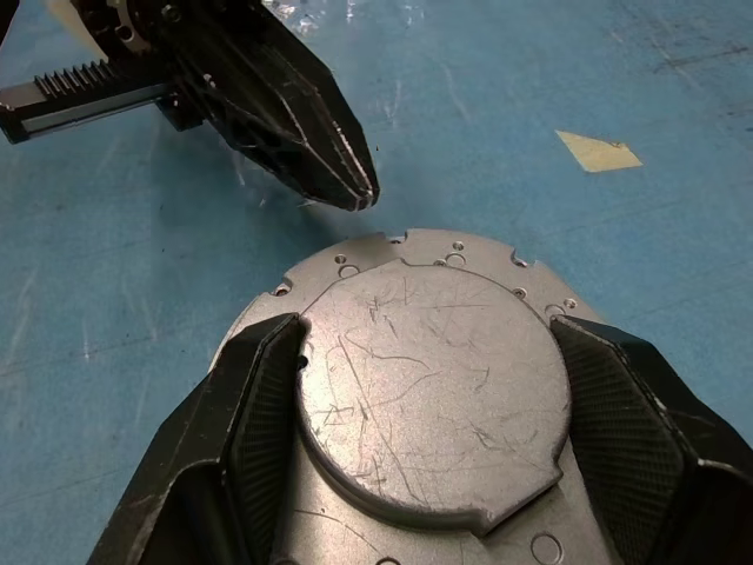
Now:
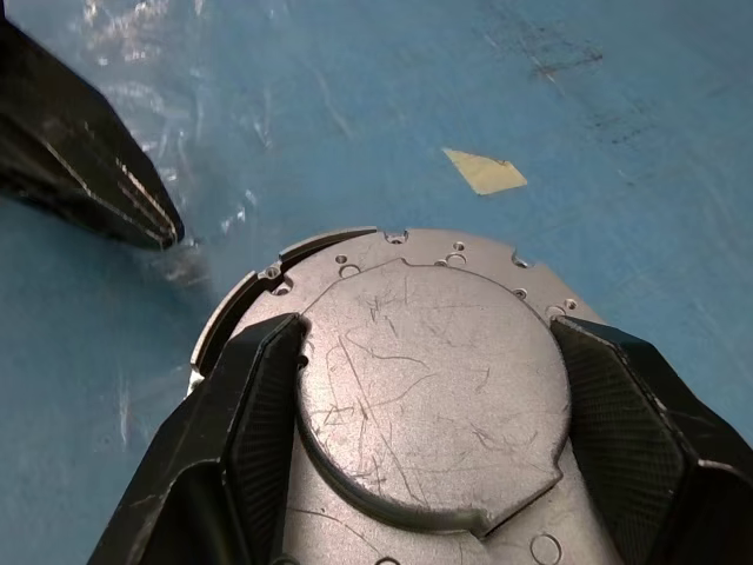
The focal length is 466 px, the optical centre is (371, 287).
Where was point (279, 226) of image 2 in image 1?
[398, 187]
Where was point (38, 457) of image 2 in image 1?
[196, 333]
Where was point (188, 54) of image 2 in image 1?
[336, 52]
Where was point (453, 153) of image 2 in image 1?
[566, 135]
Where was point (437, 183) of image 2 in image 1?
[547, 160]
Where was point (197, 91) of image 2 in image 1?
[340, 80]
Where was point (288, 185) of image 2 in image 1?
[409, 155]
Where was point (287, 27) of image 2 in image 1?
[421, 30]
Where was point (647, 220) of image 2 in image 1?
out of view
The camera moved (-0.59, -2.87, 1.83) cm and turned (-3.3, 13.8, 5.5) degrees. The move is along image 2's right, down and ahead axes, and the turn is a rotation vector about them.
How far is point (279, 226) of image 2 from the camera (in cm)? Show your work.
In image 1: (398, 187)
Lens distortion: small
Without the rotation = (398, 187) rotated by (3.3, -13.8, -5.5) degrees = (273, 160)
Disparity in y = 160 − 226 = -66 px
Pixels from centre = 160 − 287 = -127 px
Depth = (focal length × move down − pixels from centre × move ahead) ÷ disparity = (466 × (-2.87) − (-127) × 1.83) ÷ (-66) = (-1337.42 − (-232.41)) ÷ (-66) = -1105.01 ÷ (-66) = 16.7 cm
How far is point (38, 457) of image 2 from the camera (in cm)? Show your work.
In image 1: (196, 333)
Lens distortion: small
Without the rotation = (196, 333) rotated by (3.3, -13.8, -5.5) degrees = (59, 335)
Disparity in y = 335 − 457 = -122 px
Pixels from centre = 335 − 287 = 48 px
Depth = (focal length × move down − pixels from centre × move ahead) ÷ disparity = (466 × (-2.87) − 48 × 1.83) ÷ (-122) = (-1337.42 − 87.84) ÷ (-122) = -1425.26 ÷ (-122) = 11.7 cm
